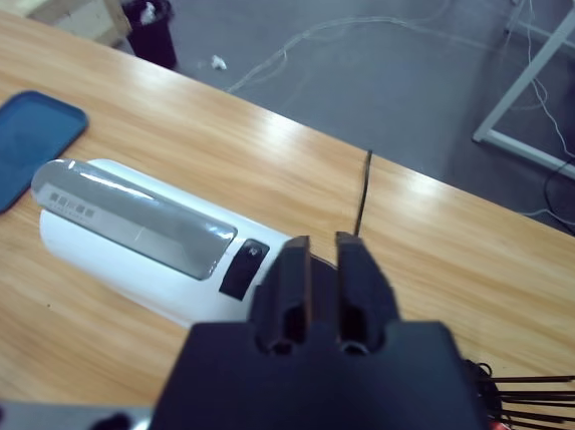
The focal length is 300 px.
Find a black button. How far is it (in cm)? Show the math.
Position in the image: (246, 263)
Opposite edges: (229, 295), (257, 242)
Size in pixels = sqrt((257 - 229)^2 + (295 - 242)^2) = 60 px
Actual size ≈ 4.6 cm
Depth = focal length * actual size / size in pixels = 300 * 4.6 / 60 = 23.0 cm
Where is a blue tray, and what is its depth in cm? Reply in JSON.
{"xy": [32, 128], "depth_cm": 50.4}
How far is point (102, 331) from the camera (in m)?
0.401
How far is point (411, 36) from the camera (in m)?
1.943
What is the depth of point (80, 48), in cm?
59.2
